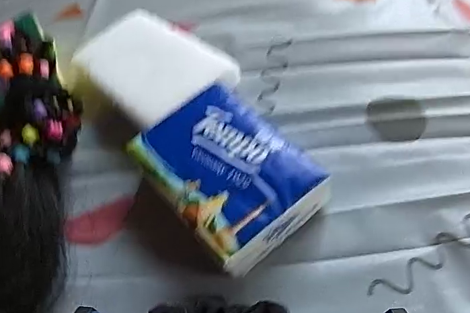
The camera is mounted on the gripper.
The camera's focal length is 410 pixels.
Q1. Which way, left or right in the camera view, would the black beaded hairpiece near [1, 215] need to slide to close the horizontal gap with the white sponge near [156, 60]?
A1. right

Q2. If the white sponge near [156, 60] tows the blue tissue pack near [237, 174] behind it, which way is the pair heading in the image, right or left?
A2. left

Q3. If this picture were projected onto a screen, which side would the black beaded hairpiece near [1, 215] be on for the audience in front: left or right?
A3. left

